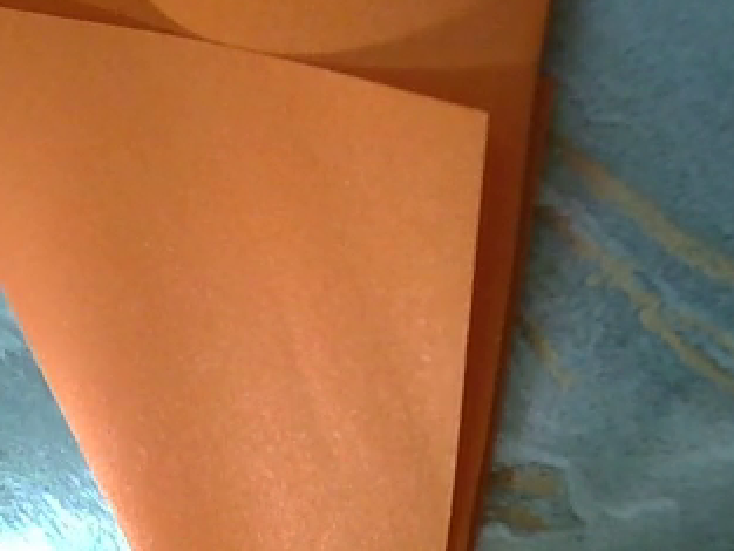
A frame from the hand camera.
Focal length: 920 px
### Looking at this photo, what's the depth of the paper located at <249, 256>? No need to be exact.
8 centimeters.

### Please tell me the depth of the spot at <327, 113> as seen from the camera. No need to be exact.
7 centimeters.

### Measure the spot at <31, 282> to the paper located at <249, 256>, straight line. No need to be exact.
4 centimeters.

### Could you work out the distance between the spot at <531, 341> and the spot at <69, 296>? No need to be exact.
6 centimeters.

